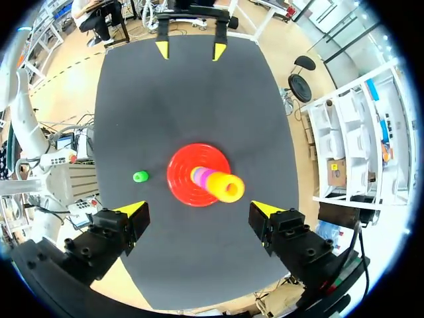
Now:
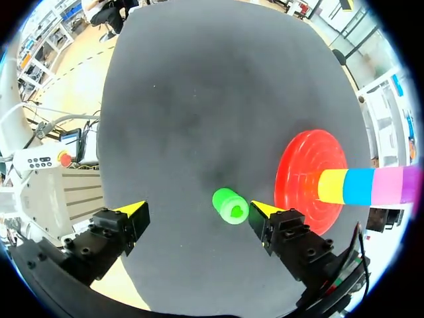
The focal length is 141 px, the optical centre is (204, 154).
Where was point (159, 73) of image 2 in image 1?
[120, 118]
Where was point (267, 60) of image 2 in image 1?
[176, 103]
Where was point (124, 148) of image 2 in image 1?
[107, 155]
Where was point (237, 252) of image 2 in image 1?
[152, 203]
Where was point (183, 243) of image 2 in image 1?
[129, 196]
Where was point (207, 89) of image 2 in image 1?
[140, 128]
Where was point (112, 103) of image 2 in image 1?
[101, 133]
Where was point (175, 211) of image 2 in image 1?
[126, 181]
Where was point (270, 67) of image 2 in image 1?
[177, 107]
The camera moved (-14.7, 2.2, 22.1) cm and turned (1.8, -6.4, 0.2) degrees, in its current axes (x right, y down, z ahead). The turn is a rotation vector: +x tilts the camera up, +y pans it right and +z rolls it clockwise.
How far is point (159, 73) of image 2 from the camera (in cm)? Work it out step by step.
In image 1: (120, 118)
Lens distortion: too large to triangulate
Estimated depth ≈ 17.3 cm
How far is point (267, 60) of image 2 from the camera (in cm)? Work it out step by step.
In image 1: (176, 103)
Lens distortion: too large to triangulate
Estimated depth ≈ 18.4 cm
